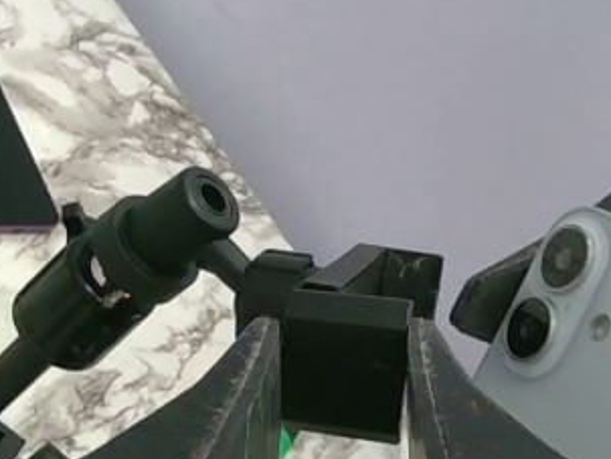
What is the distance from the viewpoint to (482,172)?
0.723 m

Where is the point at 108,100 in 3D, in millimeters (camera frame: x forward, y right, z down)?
(685, -164, -109)

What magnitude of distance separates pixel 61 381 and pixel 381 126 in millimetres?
398

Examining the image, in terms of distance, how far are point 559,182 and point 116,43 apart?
42.5 cm

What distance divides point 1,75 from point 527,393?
1.727ft

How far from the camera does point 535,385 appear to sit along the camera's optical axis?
0.550 ft

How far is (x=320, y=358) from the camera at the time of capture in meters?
0.139

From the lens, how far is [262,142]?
80.3 centimetres

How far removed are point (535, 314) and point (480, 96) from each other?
56.8cm

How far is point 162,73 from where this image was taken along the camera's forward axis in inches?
30.90

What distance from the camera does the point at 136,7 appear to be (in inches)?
32.66

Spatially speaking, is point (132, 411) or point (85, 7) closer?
point (132, 411)

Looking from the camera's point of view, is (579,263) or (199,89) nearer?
(579,263)

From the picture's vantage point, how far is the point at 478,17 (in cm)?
69.9

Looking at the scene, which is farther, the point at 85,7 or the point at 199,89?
the point at 199,89

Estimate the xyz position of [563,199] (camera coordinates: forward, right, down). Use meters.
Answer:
(0.698, 0.233, -0.027)

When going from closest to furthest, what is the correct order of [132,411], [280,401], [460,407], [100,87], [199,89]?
[460,407] → [280,401] → [132,411] → [100,87] → [199,89]

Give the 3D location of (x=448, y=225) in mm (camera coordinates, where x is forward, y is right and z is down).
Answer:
(744, 136, -4)

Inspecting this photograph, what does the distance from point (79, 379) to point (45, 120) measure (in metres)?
0.217

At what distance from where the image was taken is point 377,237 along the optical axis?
77.4 cm

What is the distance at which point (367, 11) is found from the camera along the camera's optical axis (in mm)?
738

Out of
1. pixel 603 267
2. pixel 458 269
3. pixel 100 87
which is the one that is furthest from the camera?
pixel 458 269

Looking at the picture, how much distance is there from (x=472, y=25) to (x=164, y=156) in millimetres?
296
